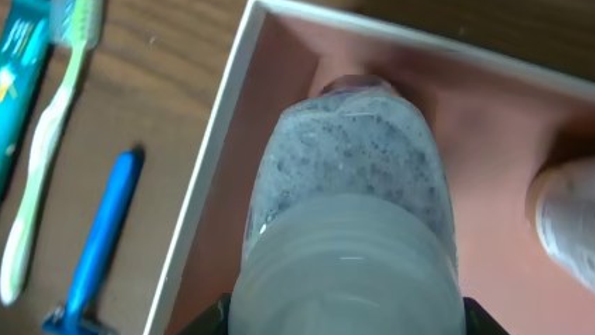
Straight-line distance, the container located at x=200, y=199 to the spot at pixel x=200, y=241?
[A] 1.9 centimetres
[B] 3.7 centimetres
A
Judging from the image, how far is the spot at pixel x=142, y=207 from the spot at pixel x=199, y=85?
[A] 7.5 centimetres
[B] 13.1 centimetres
A
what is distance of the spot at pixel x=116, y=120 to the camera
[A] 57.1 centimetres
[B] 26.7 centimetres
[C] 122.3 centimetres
B
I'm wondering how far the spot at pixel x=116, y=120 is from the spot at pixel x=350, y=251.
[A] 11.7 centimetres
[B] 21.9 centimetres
B
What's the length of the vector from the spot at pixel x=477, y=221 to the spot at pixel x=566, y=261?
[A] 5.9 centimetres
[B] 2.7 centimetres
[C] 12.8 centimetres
A
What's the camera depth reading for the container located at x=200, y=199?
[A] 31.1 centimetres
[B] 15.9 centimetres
B
